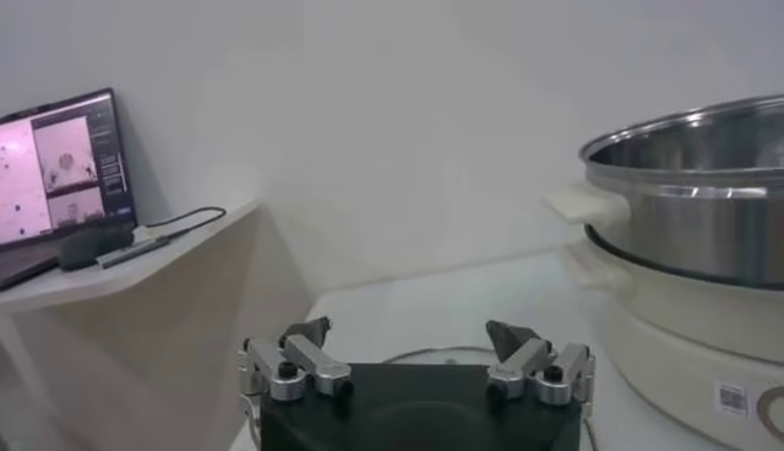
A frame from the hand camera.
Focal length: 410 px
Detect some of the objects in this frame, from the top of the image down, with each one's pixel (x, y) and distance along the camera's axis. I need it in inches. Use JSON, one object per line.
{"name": "black laptop", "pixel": [63, 166], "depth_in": 29.7}
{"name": "white electric steamer pot", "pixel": [681, 216], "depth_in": 10.6}

